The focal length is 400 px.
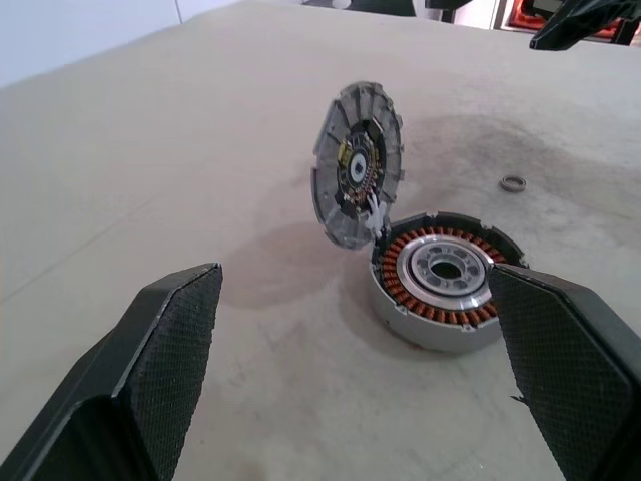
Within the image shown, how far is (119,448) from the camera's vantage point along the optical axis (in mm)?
61

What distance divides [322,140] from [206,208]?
0.166m

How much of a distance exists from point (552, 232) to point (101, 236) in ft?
1.099

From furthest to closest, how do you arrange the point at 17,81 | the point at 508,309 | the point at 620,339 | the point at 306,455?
the point at 17,81
the point at 306,455
the point at 508,309
the point at 620,339

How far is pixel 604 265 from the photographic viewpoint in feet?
0.850

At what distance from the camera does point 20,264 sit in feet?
0.926

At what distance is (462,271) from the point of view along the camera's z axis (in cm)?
22.9

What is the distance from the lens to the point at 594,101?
42.8 centimetres

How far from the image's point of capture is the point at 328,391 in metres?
0.204

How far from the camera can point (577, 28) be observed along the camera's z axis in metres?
0.204

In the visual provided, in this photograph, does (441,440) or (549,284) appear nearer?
(549,284)

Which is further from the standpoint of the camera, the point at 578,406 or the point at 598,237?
the point at 598,237

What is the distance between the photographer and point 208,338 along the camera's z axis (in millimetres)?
96

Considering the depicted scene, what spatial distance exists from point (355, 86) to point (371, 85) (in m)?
0.015

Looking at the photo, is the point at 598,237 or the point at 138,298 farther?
the point at 598,237

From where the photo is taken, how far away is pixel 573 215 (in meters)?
0.295

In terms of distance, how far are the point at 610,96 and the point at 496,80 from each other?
0.122 meters

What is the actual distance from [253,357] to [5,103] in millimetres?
518

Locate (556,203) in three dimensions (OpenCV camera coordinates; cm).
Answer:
(18.2, -2.9, 30.7)

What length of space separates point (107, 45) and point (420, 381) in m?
0.695

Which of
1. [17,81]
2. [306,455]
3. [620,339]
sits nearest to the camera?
[620,339]

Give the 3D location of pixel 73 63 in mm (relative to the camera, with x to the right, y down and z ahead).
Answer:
(-378, -269, 588)

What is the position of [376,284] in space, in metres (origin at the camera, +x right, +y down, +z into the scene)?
(0.029, 0.023, 0.215)
